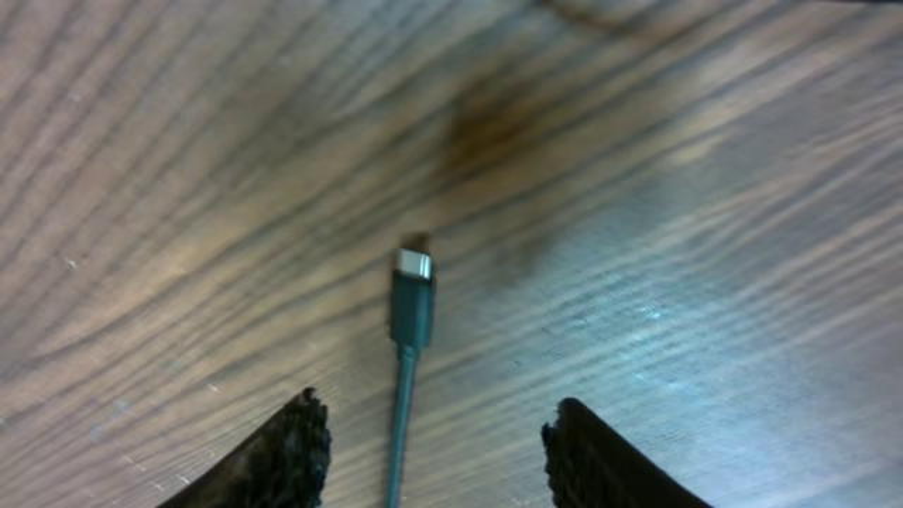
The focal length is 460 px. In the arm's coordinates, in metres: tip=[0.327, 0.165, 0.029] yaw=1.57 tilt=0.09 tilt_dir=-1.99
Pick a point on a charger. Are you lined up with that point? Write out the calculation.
Charger: at (411, 305)
Going straight down, the gripper lands at: (459, 323)
Offset right in the image ≈ -0.013 m
Offset up in the image ≈ 0.007 m
Image right, in the arm's axes = (cos(yaw), sin(yaw)) = (cos(1.57), sin(1.57)) = (0.001, 1.000)
Image up, in the arm's axes = (-sin(yaw), cos(yaw)) = (-1.000, 0.001)
Move = offset right · image right + offset up · image up = -0.013 · (0.001, 1.000) + 0.007 · (-1.000, 0.001) = (-0.007, -0.013) m
Goal = tip + move = (0.327, 0.165) + (-0.007, -0.013) = (0.320, 0.152) m
Distance to move = √((-0.007)² + (-0.013)²) = 0.015 m
Lined up (within 0.02 m)? 0.015 < 0.02, so yes
